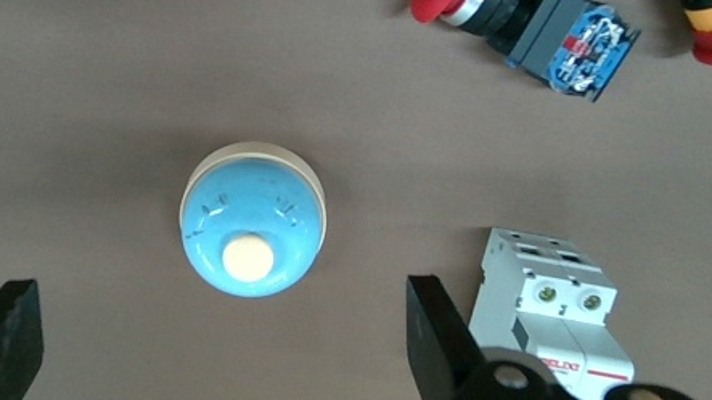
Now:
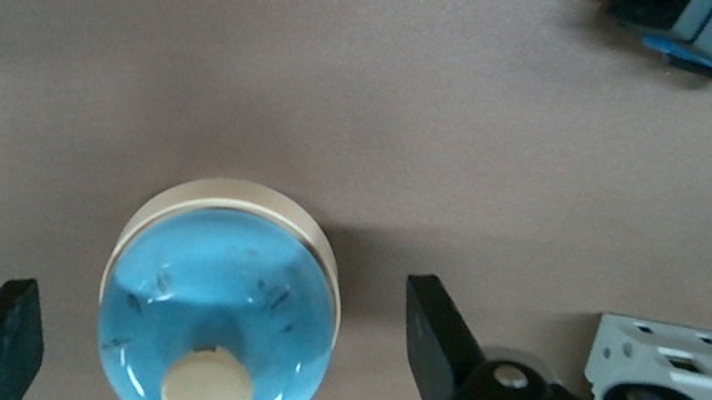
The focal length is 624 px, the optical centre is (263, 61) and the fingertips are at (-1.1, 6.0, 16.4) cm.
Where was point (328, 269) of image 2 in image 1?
[318, 194]
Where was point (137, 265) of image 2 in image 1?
[207, 189]
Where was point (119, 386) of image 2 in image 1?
[195, 258]
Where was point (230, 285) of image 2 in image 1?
[261, 200]
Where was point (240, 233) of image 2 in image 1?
[267, 172]
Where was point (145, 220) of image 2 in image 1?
[211, 164]
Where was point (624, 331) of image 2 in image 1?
[501, 236]
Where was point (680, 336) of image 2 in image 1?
[537, 240]
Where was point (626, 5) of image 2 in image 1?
[493, 39]
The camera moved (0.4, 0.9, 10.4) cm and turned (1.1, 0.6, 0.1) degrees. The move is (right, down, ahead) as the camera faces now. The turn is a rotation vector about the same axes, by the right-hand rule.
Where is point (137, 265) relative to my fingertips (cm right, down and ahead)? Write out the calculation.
Match in image 1: (207, 189)
Lens distortion: small
Without the rotation = (207, 189) rotated by (-1.1, -0.6, -0.1) degrees = (200, 202)
Shift in x = 200 − 137 = 63 px
Pixels from centre = 200 − 263 = -63 px
Depth = (focal length × move right − pixels from centre × move ahead) ÷ shift = (624 × 0.4 − (-63) × 10.4) ÷ 63 = (249.6 − (-655.2)) ÷ 63 = 904.8 ÷ 63 = 14.4 cm
Right of the camera = (x − centre x) × depth ÷ focal length = (137 − 263) × 14.4 ÷ 624 = -2.9 cm
Down from the camera = (y − centre y) × depth ÷ focal length = (265 − 61) × 14.4 ÷ 624 = 4.7 cm
Offset = (right, down, depth) − fingertips = (-2.9, 4.7, 14.4) − (-1.1, 6.0, 16.4) = (-1.8, -1.3, -2.0) cm
Would closing now pinch that exact spot? maybe
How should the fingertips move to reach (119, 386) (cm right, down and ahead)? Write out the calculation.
Match in image 1: (195, 258)
Lens distortion: small
Without the rotation = (195, 258) rotated by (-1.1, -0.6, -0.1) degrees = (188, 272)
Shift in y = 272 − 386 = -114 px
Pixels from centre = 272 − 61 = 211 px
Depth = (focal length × move down − pixels from centre × move ahead) ÷ shift = (624 × 0.9 − 211 × 10.4) ÷ (-114) = (561.6 − 2194.4) ÷ (-114) = -1632.8 ÷ (-114) = 14.3 cm
Right of the camera = (x − centre x) × depth ÷ focal length = (119 − 263) × 14.3 ÷ 624 = -3.3 cm
Down from the camera = (y − centre y) × depth ÷ focal length = (386 − 61) × 14.3 ÷ 624 = 7.4 cm
Offset = (right, down, depth) − fingertips = (-3.3, 7.4, 14.3) − (-1.1, 6.0, 16.4) = (-2.2, 1.4, -2.1) cm
Would closing now pinch that exact spot? maybe
